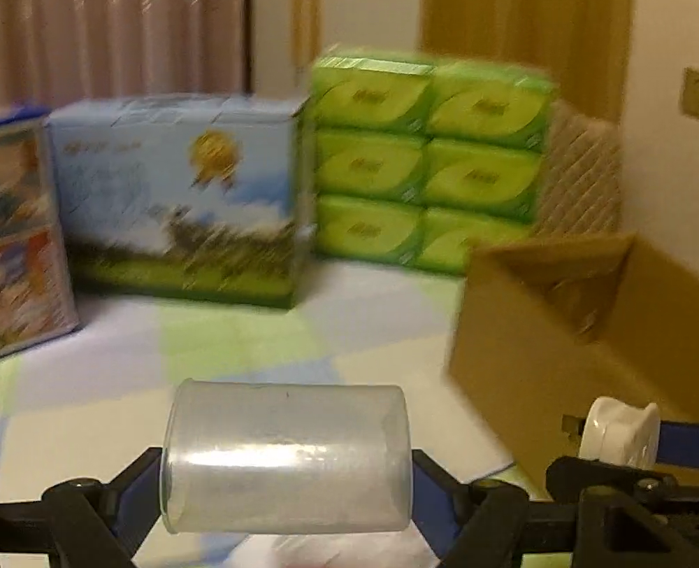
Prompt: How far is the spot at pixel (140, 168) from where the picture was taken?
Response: Depth: 459 mm.

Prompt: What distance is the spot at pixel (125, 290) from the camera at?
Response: Its depth is about 525 mm.

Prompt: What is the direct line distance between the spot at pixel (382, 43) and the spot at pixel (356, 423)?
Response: Straight line: 752 mm.

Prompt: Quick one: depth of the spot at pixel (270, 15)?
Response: Around 1147 mm.

